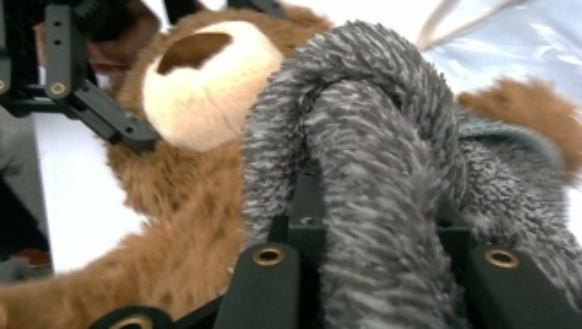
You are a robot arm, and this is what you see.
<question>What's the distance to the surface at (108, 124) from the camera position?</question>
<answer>Estimated at 173mm.</answer>
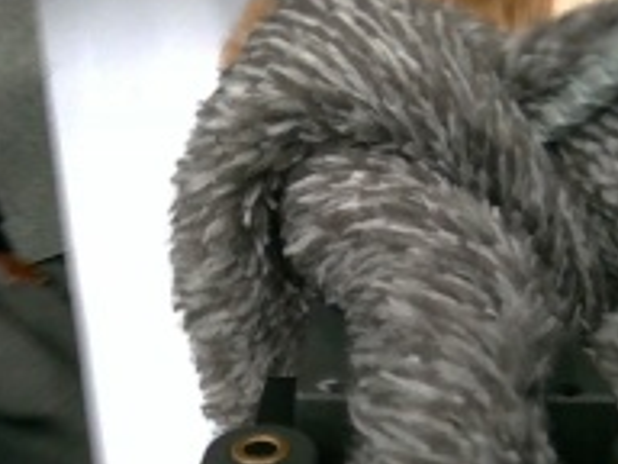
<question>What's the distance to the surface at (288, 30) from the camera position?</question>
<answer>Estimated at 96mm.</answer>
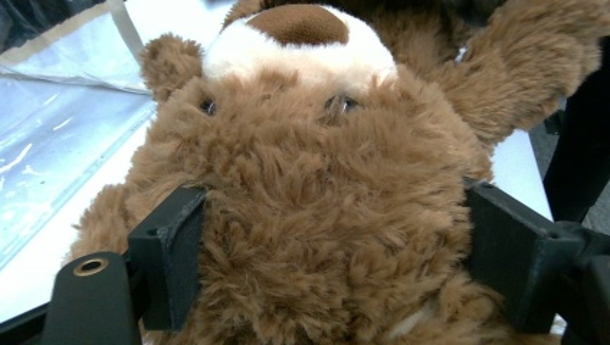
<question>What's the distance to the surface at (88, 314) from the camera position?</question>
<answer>Estimated at 50mm.</answer>
